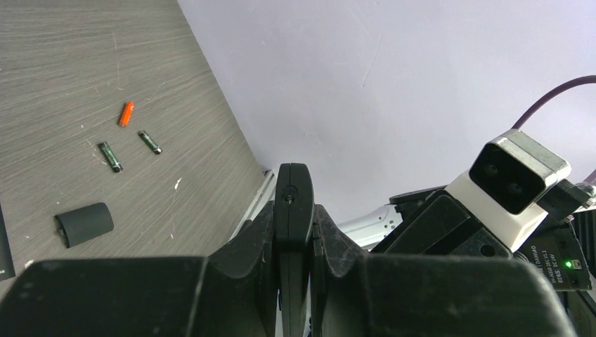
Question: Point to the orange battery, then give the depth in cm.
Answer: (126, 113), 43.8 centimetres

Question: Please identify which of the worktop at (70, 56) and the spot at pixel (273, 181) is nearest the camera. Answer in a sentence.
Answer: I'd say the worktop at (70, 56).

